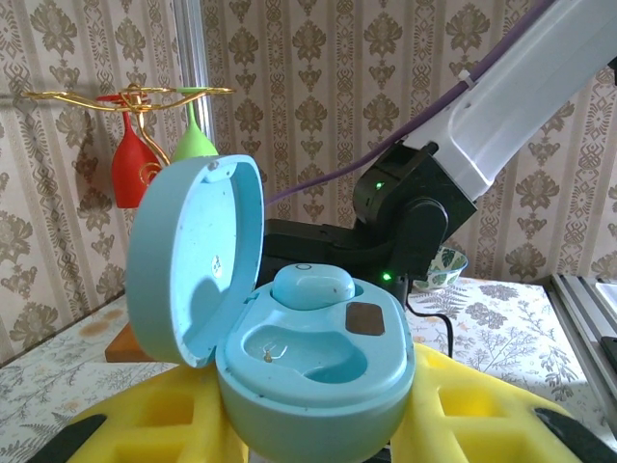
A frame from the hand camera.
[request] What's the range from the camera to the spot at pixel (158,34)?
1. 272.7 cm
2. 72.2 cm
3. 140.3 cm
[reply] 2
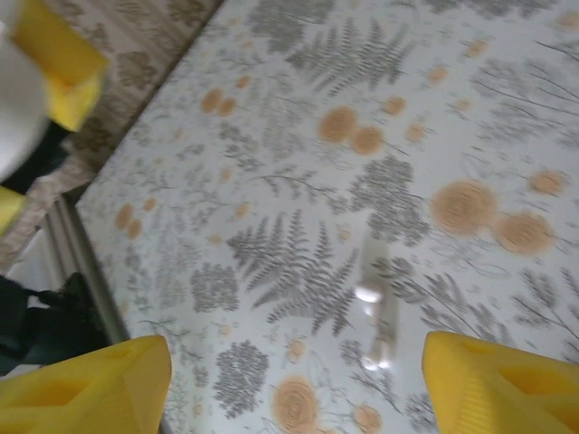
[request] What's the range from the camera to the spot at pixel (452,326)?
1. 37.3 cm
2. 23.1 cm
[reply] 2
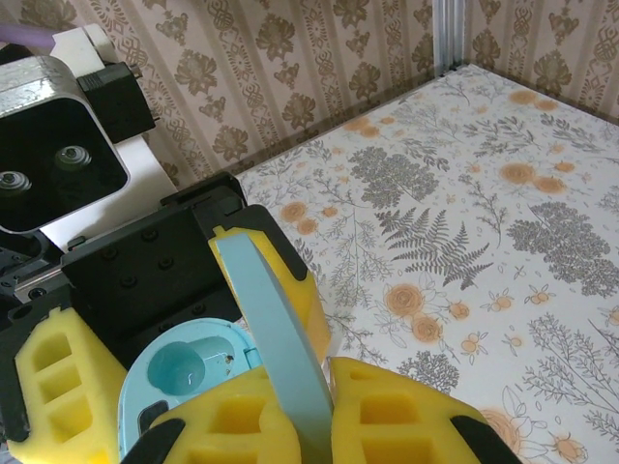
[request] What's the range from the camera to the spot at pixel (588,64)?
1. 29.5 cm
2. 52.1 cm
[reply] 2
